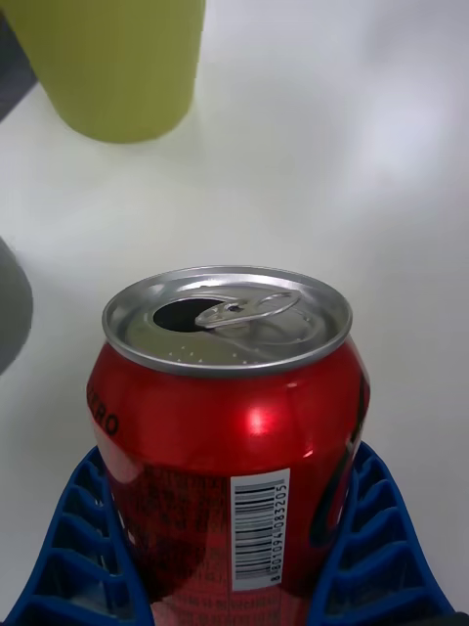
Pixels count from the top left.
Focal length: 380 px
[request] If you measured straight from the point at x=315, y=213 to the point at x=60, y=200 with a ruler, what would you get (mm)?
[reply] About 259 mm.
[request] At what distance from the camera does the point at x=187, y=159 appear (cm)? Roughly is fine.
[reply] About 41 cm.
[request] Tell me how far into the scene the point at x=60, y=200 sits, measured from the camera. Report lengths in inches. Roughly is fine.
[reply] About 15 in.
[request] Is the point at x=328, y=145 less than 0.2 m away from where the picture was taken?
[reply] No.
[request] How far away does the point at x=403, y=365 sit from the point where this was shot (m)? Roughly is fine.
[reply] About 0.37 m.
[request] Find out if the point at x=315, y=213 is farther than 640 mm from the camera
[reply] No.
